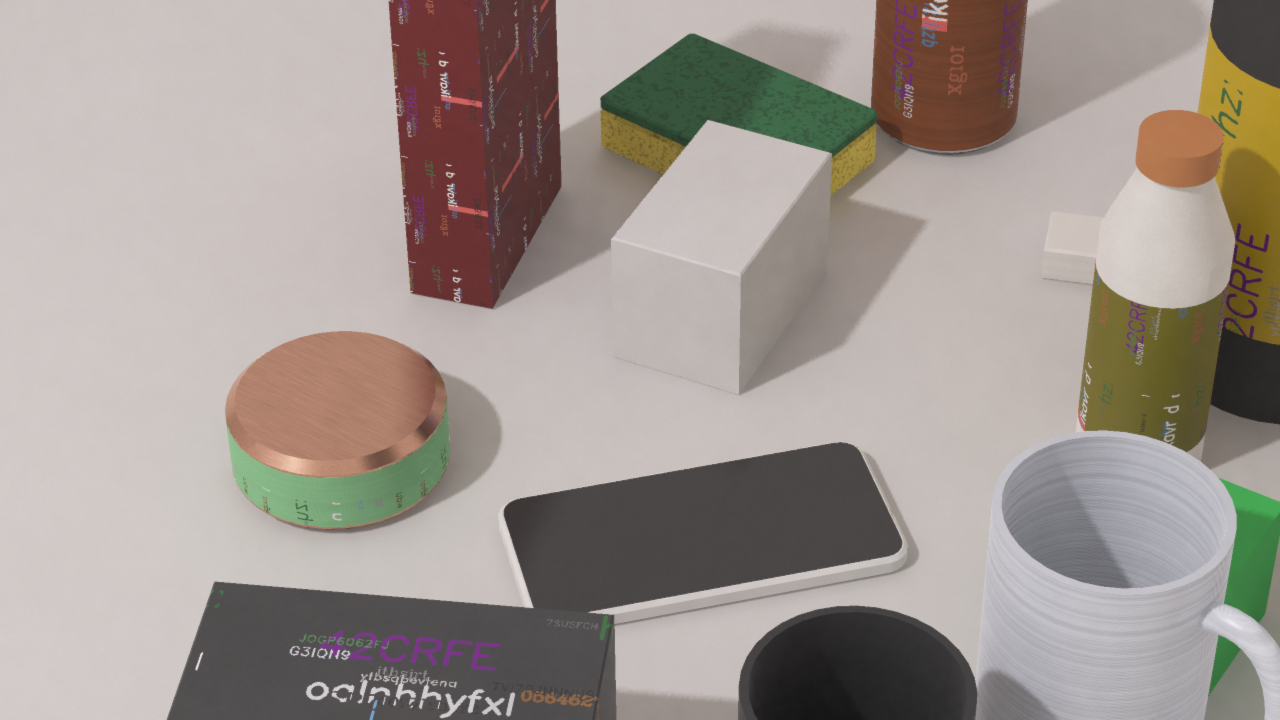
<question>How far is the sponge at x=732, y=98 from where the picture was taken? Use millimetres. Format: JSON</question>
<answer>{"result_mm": 1262}</answer>
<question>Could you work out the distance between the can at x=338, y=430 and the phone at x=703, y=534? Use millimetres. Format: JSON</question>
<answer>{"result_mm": 143}</answer>
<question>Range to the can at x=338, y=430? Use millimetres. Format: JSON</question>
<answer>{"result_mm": 1080}</answer>
